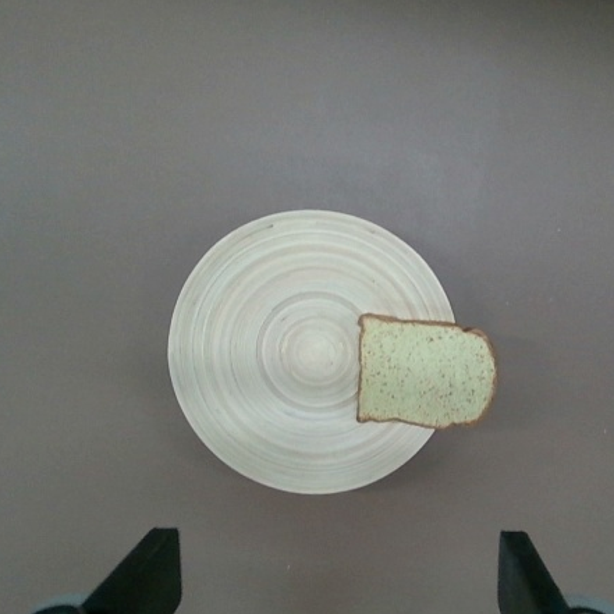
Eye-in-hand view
Toward the bread: must the plate at pixel [270, 304] shift left or right in the frame? -> right
is the bread less than 3 inches across
Return a boolean. -> false
